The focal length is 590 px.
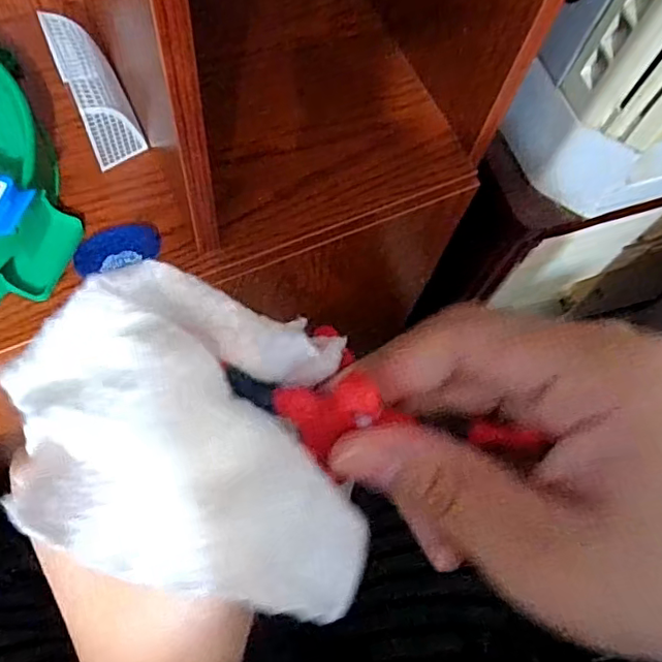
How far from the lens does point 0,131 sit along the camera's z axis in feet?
1.616

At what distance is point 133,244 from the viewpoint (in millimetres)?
488

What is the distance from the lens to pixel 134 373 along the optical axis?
0.124 m

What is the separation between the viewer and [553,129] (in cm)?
58.2

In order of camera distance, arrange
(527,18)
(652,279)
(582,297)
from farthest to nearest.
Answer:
1. (652,279)
2. (582,297)
3. (527,18)

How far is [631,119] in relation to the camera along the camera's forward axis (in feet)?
1.708

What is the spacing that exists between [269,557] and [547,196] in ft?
1.920

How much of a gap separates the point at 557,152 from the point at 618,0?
0.139 m

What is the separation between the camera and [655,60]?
477 mm

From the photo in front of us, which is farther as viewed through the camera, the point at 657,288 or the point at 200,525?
the point at 657,288

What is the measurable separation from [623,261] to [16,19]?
764mm

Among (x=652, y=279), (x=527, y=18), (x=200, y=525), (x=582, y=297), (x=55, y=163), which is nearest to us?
(x=200, y=525)

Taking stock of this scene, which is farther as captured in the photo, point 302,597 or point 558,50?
point 558,50

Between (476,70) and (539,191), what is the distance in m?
0.161

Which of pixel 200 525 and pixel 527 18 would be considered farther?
pixel 527 18

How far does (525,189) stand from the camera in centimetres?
62.5

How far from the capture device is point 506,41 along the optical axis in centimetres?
47.5

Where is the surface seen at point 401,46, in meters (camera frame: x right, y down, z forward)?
(0.068, -0.280, 0.613)

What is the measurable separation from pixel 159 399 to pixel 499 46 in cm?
46.2

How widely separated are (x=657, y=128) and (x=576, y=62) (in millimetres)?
87

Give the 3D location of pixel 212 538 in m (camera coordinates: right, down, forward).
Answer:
(-0.023, 0.041, 0.113)

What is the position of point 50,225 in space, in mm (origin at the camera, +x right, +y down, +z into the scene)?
(-235, -87, 489)

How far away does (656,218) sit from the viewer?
0.738 metres
